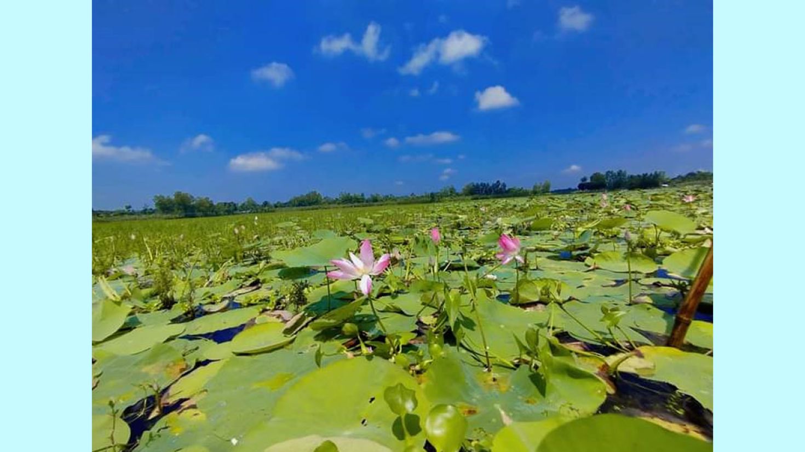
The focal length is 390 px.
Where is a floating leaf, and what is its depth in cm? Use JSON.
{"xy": [341, 401], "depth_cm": 92.5}
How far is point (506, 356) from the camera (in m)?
1.190
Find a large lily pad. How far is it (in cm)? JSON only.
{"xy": [511, 392], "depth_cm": 101.3}
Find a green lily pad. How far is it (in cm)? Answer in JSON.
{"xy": [618, 436], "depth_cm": 64.9}
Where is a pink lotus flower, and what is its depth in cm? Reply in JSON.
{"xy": [361, 267], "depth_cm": 123.4}
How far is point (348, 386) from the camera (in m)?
0.954
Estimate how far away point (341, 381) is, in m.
0.964
